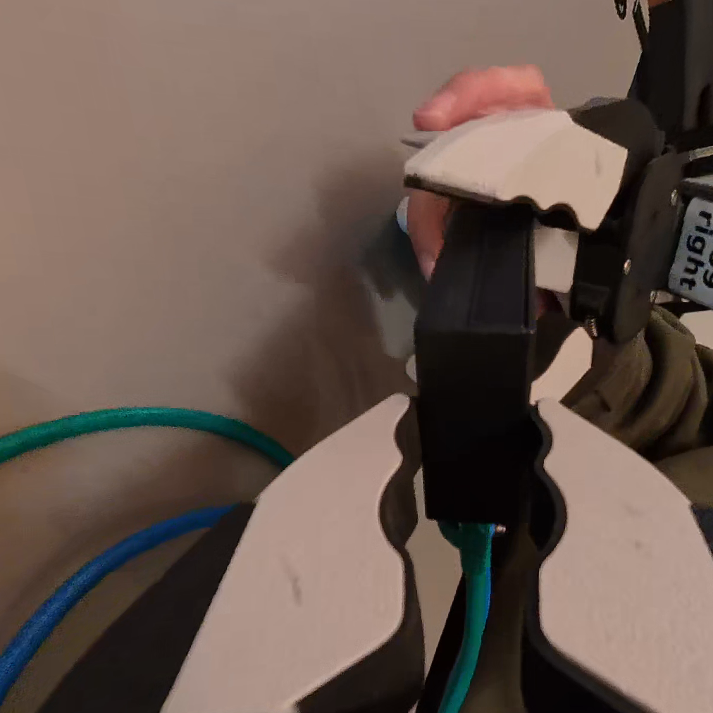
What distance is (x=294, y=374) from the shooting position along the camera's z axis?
24.4 cm

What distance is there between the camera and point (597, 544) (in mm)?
76

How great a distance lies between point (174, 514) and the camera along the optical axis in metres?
0.20

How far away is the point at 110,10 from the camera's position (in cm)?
20.8

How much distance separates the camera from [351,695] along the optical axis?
6.2 cm

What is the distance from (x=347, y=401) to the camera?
0.865 ft

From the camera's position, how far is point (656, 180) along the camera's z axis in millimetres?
205

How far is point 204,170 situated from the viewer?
225 millimetres

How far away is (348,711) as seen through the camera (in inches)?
2.45
